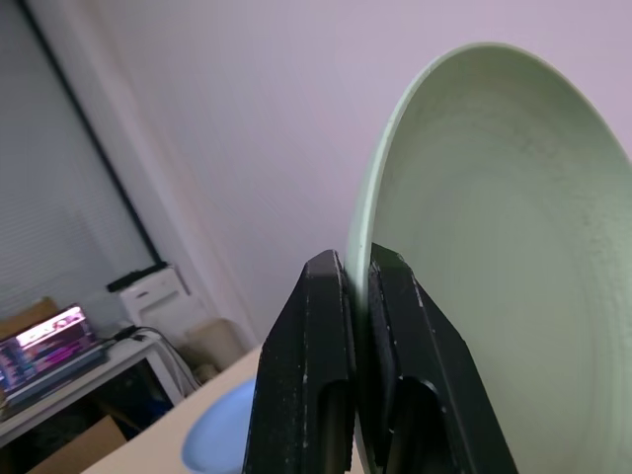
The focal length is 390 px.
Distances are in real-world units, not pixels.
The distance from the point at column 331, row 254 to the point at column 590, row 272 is 15.9 cm.
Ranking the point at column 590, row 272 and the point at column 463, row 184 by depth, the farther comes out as the point at column 590, row 272.
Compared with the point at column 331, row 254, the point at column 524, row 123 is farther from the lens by 7.6 cm.
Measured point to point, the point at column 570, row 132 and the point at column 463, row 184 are 6.8 cm apart.
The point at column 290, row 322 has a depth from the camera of 6.9 cm.
